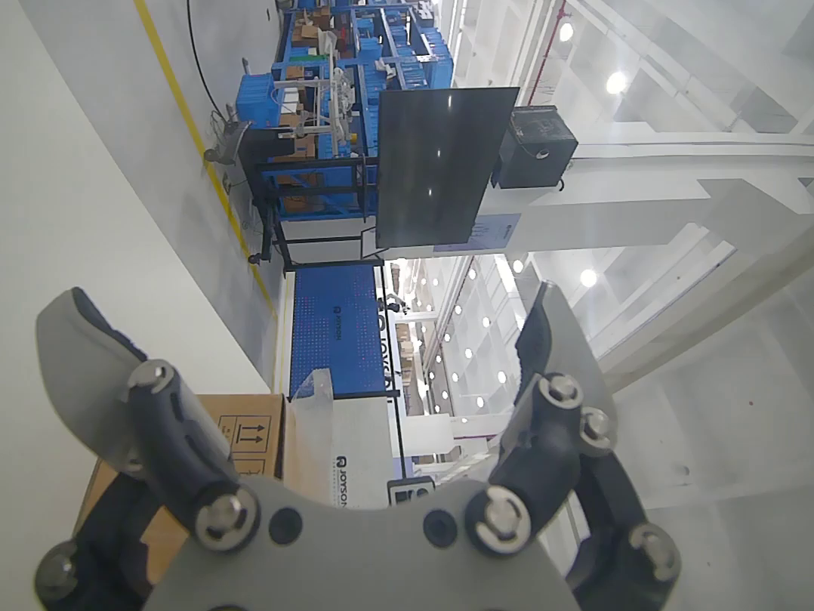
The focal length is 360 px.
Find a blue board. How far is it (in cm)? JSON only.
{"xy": [334, 308], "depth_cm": 376.3}
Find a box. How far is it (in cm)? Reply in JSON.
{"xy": [251, 422], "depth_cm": 31.1}
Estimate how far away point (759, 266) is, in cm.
346.8
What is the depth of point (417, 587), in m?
0.05
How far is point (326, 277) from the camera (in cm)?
399.3
